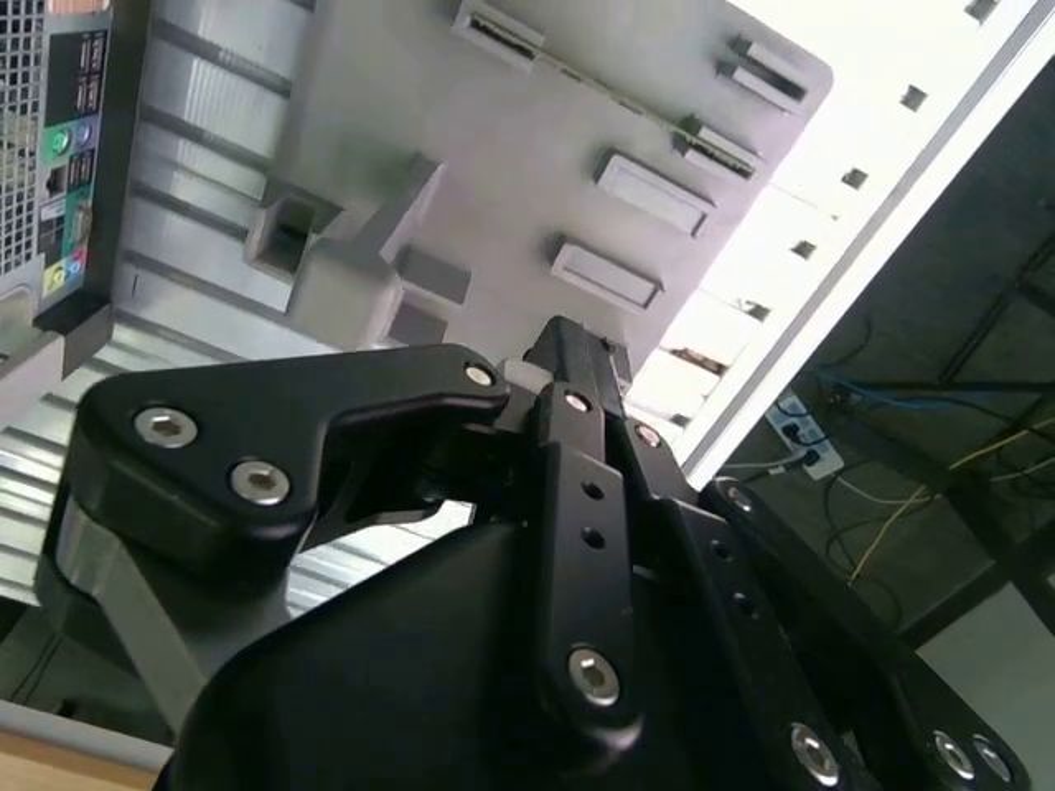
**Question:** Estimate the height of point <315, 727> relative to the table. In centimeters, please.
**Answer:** about 28.9 cm

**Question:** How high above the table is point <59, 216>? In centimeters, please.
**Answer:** about 4.2 cm

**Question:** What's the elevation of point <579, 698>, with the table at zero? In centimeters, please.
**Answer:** about 28.2 cm

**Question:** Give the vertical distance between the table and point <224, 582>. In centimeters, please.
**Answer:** about 27.3 cm

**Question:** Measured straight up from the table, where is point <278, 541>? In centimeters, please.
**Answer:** about 27.1 cm

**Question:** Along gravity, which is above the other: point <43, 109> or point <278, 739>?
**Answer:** point <278, 739>

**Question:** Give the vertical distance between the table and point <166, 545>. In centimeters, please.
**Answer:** about 27.2 cm

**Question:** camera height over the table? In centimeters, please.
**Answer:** about 32.0 cm

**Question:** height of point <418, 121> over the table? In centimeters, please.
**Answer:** about 0.0 cm

